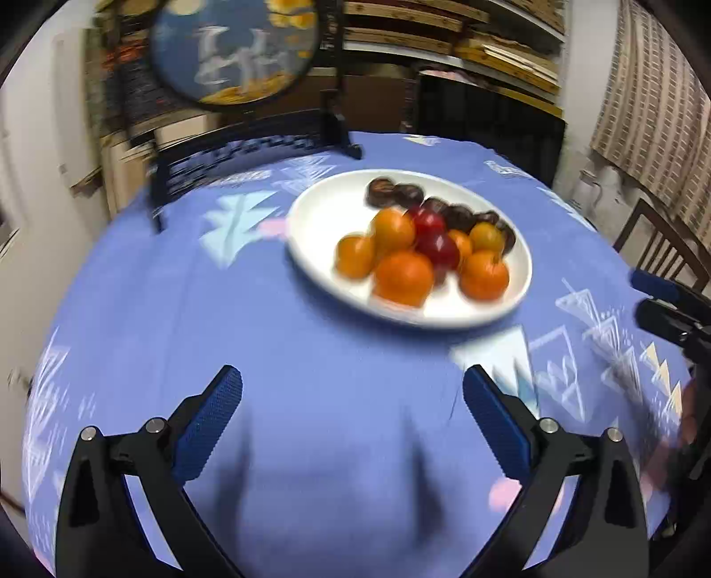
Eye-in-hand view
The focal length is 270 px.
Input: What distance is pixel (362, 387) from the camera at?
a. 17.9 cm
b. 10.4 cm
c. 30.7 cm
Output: a
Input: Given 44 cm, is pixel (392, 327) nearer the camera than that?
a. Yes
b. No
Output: a
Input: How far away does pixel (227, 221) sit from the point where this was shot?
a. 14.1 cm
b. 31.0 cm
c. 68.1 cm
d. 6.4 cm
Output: b
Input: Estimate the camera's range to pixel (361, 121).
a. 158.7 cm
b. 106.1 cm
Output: b
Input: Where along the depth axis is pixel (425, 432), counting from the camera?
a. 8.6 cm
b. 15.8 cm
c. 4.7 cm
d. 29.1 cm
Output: b
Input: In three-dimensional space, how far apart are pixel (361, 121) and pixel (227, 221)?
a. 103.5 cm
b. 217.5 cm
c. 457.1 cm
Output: a
